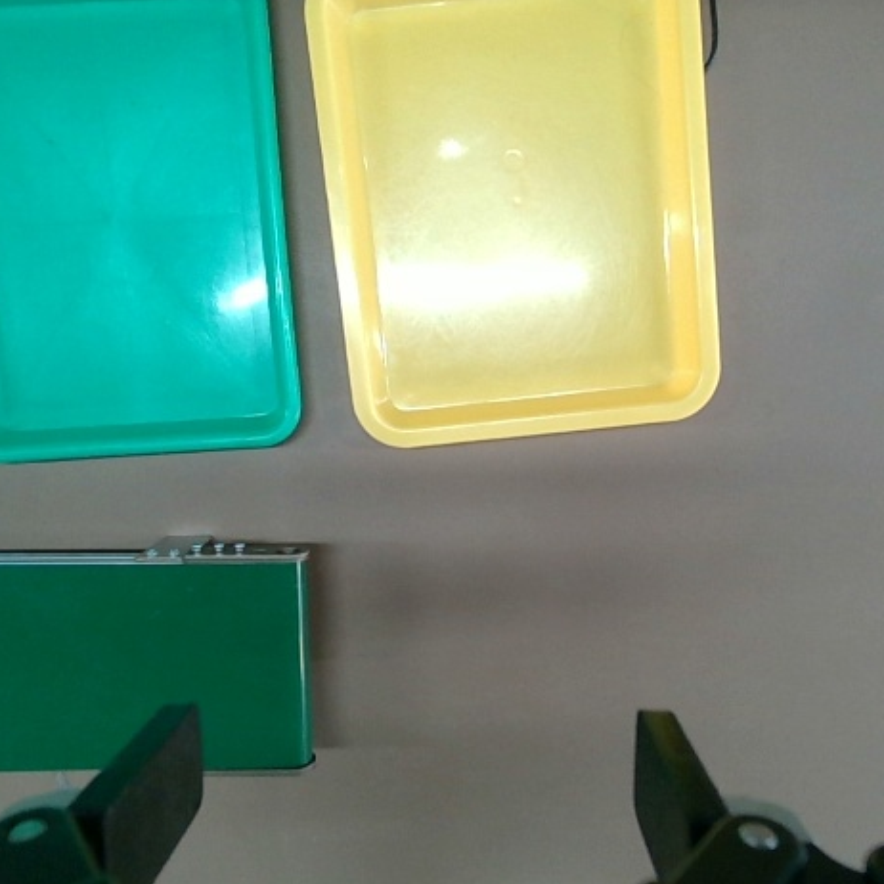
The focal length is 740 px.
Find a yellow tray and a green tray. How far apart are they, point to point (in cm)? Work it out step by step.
Yellow tray: at (517, 182), depth ≈ 53.5 cm
Green tray: at (92, 134), depth ≈ 52.5 cm
Offset across the image ≈ 30.6 cm
Depth offset = 53.5 − 52.5 = 1.0 cm
Straight-line distance = √(offset across the image² + depth offset²) = √(30.6² + 1.0²) = 30.6 cm
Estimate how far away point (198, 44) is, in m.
0.519
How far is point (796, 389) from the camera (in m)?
0.560
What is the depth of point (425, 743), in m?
0.591
